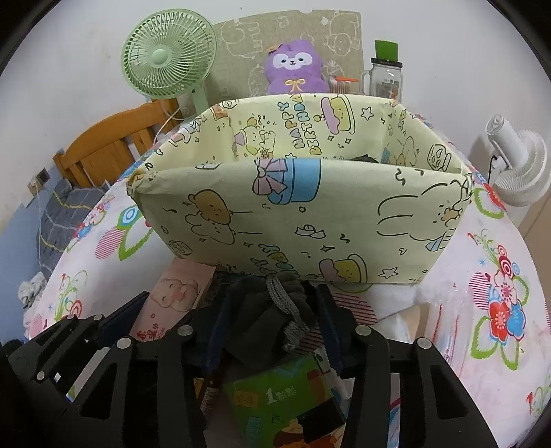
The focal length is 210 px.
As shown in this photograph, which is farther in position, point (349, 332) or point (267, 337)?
point (267, 337)

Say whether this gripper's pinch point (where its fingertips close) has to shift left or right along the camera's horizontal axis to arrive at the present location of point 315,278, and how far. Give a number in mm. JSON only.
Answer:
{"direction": "right", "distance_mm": 28}

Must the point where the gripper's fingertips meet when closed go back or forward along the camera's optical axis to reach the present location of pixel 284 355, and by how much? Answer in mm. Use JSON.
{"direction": "back", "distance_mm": 23}

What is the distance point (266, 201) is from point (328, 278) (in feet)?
0.246

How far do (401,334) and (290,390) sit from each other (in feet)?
0.242

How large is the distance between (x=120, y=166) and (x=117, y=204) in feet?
2.045

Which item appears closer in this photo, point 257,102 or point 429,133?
point 429,133

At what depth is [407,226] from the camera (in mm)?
89

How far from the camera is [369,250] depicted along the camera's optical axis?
0.350ft

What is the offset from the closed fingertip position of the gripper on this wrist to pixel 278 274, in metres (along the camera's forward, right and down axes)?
(0.002, 0.002, -0.012)

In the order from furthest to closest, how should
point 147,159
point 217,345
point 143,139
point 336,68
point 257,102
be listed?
1. point 143,139
2. point 336,68
3. point 257,102
4. point 147,159
5. point 217,345

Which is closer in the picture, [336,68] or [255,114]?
[255,114]

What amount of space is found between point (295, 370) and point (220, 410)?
0.199 ft

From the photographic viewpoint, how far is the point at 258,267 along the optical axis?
0.143 meters

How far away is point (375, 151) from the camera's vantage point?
0.646 ft

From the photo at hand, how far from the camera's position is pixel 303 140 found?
208mm

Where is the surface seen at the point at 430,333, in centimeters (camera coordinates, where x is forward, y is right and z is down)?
(10.7, 11.0, 6.8)

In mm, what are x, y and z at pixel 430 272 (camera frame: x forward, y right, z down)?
(138, 129, 30)

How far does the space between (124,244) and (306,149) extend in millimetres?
244

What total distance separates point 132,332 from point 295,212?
12.7cm

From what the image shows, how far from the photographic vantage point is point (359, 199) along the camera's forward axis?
0.272 ft

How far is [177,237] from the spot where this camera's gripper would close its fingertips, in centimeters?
7.4

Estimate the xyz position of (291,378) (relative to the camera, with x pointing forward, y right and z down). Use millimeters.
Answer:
(91, 9, 73)

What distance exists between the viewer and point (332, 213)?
0.092 m

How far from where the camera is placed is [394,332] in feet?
0.345

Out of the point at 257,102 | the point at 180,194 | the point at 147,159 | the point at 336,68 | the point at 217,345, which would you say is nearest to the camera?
the point at 217,345

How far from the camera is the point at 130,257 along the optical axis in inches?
7.83
